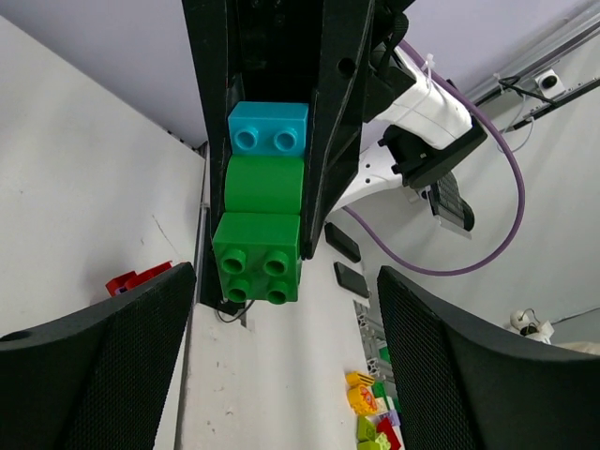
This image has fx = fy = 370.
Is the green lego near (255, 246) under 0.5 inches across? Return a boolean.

false

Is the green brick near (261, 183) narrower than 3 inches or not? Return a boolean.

true

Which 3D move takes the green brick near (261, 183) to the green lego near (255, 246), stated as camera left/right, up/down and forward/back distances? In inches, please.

0.0 inches to the left, then 1.0 inches down, then 0.5 inches back

